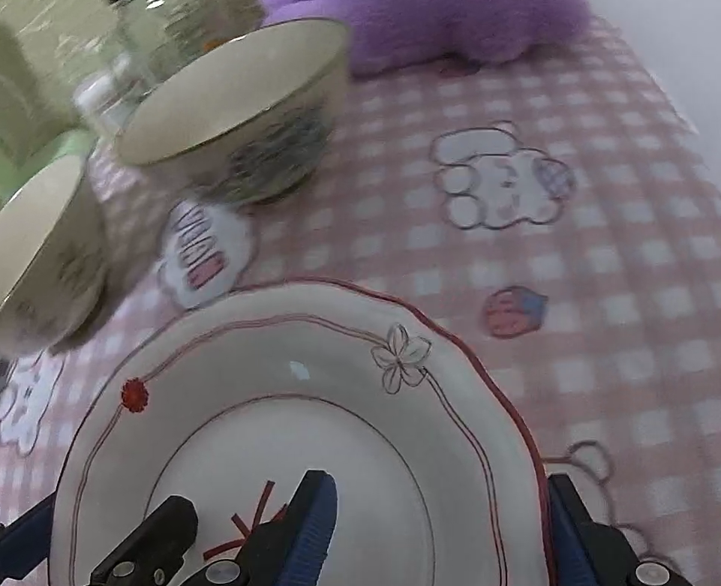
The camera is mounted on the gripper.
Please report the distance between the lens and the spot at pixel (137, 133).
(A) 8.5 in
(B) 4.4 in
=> (A) 8.5 in
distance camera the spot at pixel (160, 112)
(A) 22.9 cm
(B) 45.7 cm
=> (A) 22.9 cm
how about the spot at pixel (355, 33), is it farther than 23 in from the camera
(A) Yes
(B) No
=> (B) No
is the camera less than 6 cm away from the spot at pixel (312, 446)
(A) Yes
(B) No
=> (B) No
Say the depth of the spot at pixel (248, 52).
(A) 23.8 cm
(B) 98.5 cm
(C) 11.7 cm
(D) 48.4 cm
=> (A) 23.8 cm
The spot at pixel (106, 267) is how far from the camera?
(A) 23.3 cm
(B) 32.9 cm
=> (A) 23.3 cm
